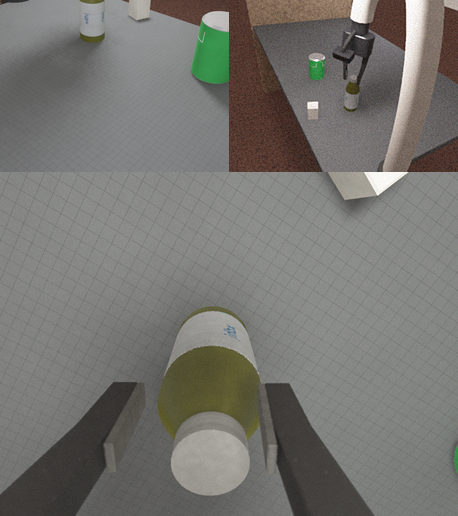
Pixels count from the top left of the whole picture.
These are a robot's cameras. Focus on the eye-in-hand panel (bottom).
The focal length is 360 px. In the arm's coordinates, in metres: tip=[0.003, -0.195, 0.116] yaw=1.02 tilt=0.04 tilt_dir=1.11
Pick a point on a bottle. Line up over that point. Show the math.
Bottle: pixel (210, 401)
Going straight down, the gripper lands at: (208, 304)
Gap right in the picture: about 0.003 m
Gap up in the picture: about -0.013 m
Picture right, in the arm's axes = (cos(yaw), sin(yaw)) = (cos(1.02), sin(1.02)) = (0.523, 0.852)
Picture up, in the arm's axes = (-sin(yaw), cos(yaw)) = (-0.852, 0.523)
Move = gap right * picture right + gap up * picture up = 0.003 * (0.523, 0.852) + (-0.013) * (-0.852, 0.523) = (0.013, -0.004) m
Target = tip + move = (0.003, -0.195) + (0.013, -0.004) = (0.016, -0.199) m
Length of the move = sqrt(0.013^2 + (-0.004)^2) = 0.014 m
Lined up before moving (within 0.02 m)? 0.014 < 0.02, so yes
